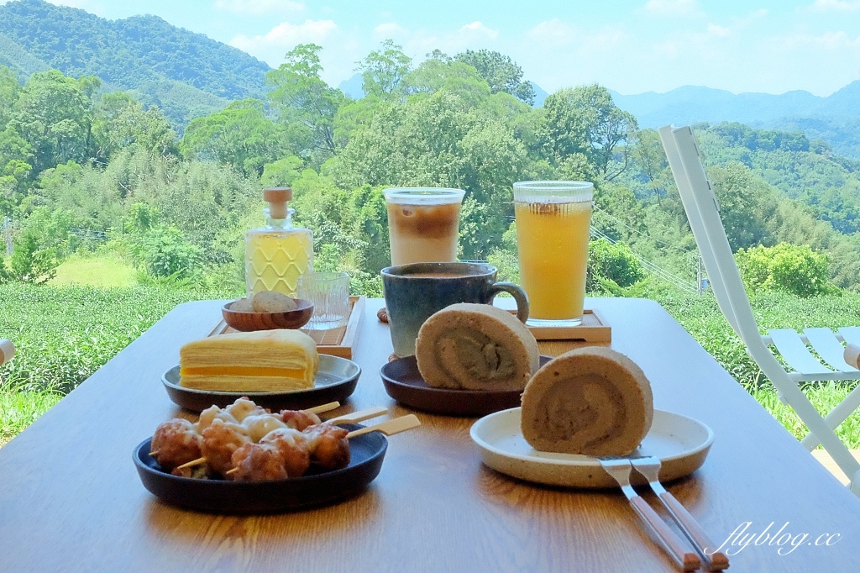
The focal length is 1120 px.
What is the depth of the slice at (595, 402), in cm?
75.1
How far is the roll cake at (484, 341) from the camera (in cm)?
92.3
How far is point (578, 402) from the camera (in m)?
0.737
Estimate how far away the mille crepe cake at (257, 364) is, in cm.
93.1
